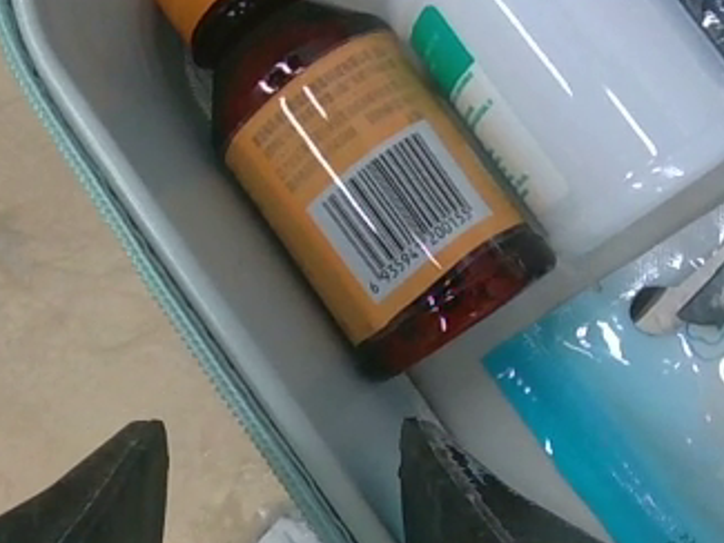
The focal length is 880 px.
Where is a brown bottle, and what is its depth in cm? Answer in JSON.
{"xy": [411, 243], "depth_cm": 15.7}
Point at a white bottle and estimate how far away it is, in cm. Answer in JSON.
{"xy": [544, 23], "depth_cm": 15.1}
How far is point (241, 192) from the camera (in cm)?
18.1
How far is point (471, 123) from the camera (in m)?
0.16
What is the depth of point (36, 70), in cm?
14.1
